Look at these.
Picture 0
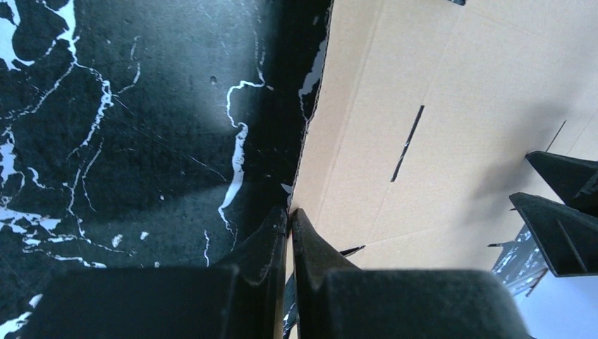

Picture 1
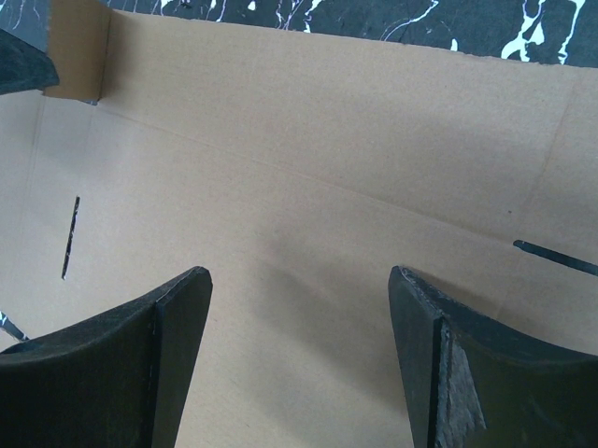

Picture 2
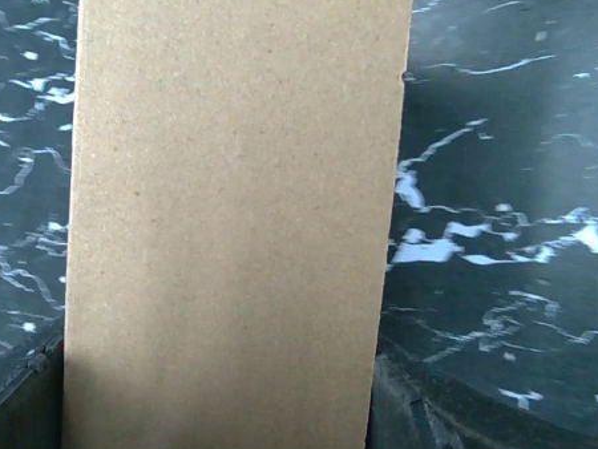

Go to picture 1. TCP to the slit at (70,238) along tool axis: 9.0 cm.
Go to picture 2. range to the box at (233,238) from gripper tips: 4.1 cm.
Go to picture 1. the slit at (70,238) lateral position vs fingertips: Left 15.9 cm.
